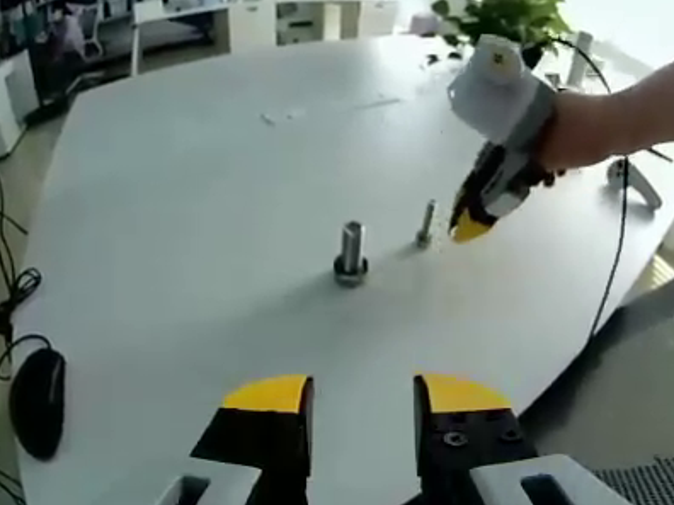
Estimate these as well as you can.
the spot at (x=184, y=19) camera range ... 4.00 m
depth to the spot at (x=455, y=407) ... 0.09 m
d(the spot at (x=455, y=407), the spot at (x=106, y=298)) ... 0.37 m
the spot at (x=87, y=153) depth estimate ... 0.54 m
